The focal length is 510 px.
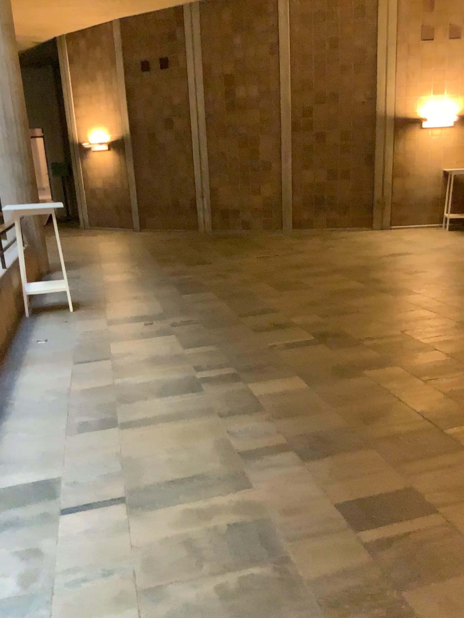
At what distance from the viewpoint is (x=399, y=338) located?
436cm

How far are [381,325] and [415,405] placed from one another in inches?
60.4

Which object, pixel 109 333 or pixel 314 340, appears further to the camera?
pixel 109 333

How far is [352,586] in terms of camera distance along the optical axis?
1871mm

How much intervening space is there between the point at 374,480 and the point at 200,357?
199 centimetres

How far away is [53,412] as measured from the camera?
334 centimetres

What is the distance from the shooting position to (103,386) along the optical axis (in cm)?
371

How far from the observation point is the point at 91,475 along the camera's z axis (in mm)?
2625

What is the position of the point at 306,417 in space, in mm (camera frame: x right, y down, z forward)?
(462, 703, 3121)

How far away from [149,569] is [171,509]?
356 mm

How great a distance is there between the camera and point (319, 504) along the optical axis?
7.60 ft

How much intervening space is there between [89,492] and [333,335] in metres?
2.64

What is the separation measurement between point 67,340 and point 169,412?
186 centimetres

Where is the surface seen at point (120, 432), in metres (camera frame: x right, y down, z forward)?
(-0.66, 0.77, 3.05)

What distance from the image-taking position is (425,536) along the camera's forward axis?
2098 mm

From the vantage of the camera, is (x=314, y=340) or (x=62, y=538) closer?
(x=62, y=538)

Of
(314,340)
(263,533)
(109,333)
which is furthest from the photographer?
(109,333)

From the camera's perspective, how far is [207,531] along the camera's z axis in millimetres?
2184

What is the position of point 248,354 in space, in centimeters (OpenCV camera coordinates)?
(15, 43, 418)

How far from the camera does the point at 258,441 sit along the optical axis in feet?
9.43

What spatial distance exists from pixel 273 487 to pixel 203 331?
2.47m

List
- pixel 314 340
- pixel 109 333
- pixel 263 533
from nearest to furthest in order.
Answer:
pixel 263 533, pixel 314 340, pixel 109 333
